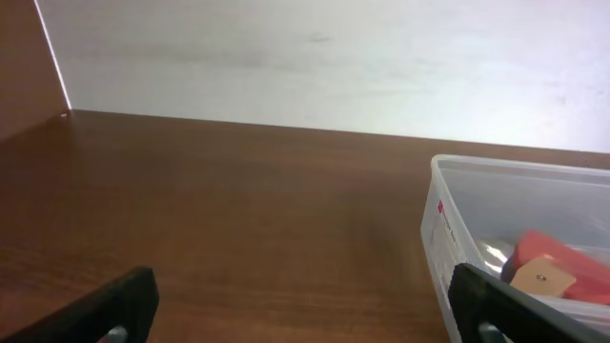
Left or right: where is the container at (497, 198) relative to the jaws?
right

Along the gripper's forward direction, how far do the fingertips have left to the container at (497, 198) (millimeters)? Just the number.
226

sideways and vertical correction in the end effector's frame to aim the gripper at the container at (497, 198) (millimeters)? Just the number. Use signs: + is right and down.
214, 106

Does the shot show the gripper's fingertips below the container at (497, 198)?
yes

